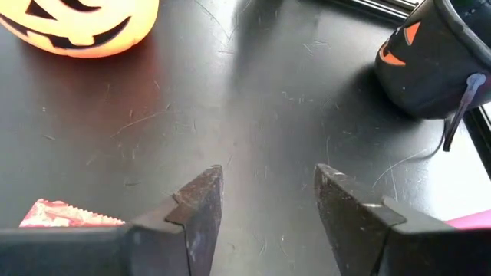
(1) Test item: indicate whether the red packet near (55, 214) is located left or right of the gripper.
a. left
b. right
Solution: a
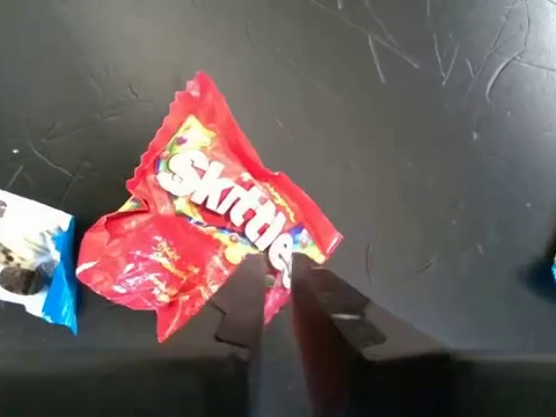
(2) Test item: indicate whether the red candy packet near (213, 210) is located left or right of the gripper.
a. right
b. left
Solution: b
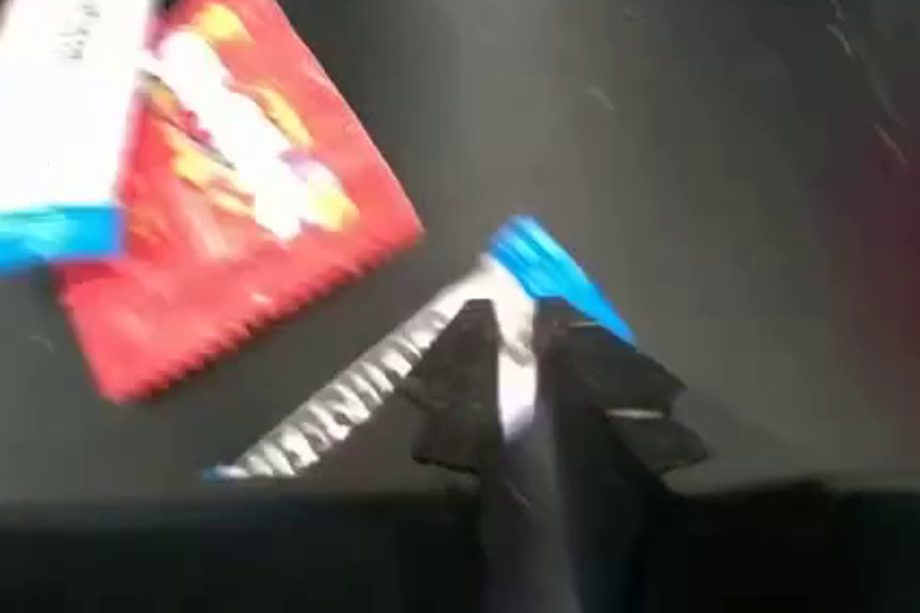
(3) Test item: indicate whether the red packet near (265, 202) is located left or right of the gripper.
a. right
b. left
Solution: b
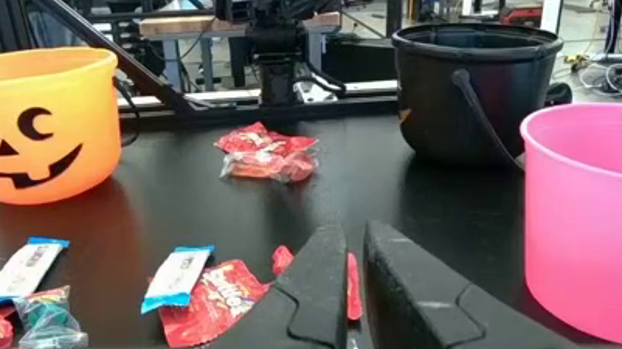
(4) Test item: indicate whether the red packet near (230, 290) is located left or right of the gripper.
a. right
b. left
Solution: b
